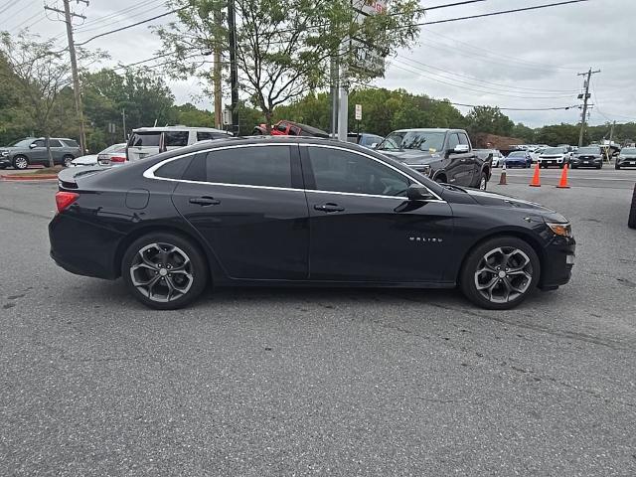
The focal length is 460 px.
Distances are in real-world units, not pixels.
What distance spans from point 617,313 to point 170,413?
3.95 meters

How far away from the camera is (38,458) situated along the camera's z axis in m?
2.23

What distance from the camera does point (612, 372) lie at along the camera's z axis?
3115 millimetres

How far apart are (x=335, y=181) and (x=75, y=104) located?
867 inches

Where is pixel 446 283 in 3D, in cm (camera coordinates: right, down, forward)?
(120, 42, 425)

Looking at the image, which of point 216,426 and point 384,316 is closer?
point 216,426

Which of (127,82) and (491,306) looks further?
(127,82)

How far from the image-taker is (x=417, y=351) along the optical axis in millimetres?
3393

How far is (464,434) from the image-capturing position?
2.46m

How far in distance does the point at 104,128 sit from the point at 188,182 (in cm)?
7384

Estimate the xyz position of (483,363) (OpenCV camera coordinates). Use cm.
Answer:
(117, 88, 323)

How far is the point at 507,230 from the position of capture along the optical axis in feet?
13.6

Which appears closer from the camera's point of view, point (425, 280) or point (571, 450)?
point (571, 450)

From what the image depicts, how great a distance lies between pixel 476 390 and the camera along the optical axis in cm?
289

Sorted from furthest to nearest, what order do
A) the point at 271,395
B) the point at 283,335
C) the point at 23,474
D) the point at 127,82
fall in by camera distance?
the point at 127,82
the point at 283,335
the point at 271,395
the point at 23,474

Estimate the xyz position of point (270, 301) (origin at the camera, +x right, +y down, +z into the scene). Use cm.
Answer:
(-46, 61, 440)

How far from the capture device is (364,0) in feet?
35.1

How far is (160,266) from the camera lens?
4109 mm

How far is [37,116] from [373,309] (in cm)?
2098

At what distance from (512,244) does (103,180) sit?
12.4 ft

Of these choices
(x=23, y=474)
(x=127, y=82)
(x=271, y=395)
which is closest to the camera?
(x=23, y=474)

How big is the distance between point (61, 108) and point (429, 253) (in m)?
21.9

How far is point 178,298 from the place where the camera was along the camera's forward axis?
13.6ft
